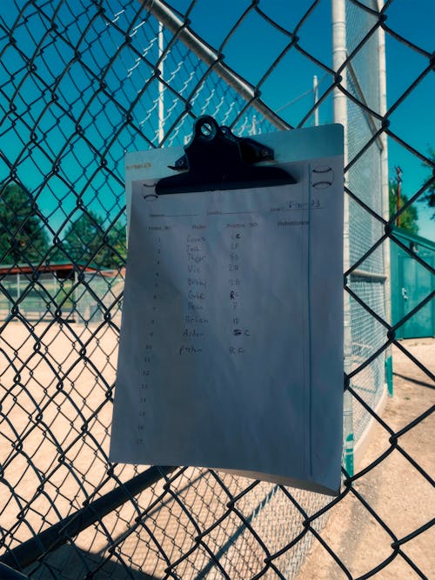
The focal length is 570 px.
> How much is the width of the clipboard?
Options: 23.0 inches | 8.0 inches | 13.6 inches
8.0 inches
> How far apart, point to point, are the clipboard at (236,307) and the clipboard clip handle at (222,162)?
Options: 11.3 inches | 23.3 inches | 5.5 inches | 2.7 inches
5.5 inches
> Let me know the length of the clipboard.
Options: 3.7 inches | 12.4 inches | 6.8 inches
12.4 inches
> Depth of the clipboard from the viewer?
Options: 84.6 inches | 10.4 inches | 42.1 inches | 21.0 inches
21.0 inches
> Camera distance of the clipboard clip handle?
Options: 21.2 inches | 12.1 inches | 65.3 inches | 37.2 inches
21.2 inches
